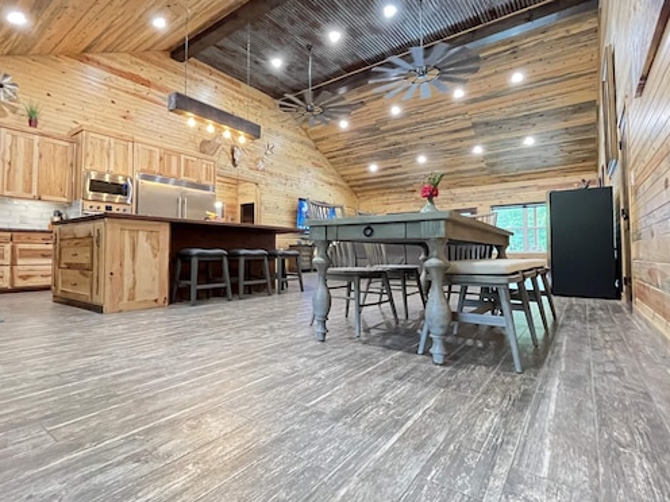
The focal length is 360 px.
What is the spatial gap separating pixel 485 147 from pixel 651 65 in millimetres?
6554

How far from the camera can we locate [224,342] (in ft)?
7.19

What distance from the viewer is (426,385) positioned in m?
1.56

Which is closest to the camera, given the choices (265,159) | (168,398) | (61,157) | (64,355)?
(168,398)

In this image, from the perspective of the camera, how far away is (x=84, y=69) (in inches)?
207

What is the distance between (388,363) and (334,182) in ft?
29.9

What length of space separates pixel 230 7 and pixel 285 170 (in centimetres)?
409

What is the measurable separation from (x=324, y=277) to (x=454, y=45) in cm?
584

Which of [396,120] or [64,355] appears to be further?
[396,120]

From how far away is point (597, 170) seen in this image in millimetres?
8287

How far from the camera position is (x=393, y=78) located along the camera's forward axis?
17.5 feet

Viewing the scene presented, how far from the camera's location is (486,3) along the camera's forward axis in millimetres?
5504

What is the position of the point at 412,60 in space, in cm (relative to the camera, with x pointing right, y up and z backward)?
(107, 271, -505)

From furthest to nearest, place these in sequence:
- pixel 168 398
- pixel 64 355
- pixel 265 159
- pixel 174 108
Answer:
1. pixel 265 159
2. pixel 174 108
3. pixel 64 355
4. pixel 168 398

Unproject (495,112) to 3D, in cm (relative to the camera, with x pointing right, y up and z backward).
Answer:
(331, 293, -771)

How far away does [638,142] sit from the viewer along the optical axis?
294 cm

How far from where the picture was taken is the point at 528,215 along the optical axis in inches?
364

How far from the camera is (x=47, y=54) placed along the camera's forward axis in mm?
4838

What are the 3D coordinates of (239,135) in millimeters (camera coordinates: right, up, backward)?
(-1417, 1700, -5077)

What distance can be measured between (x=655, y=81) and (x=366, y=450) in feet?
8.73

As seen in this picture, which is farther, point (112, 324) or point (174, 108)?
point (174, 108)

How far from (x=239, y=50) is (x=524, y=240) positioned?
7921 mm

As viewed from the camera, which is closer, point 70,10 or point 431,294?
point 431,294
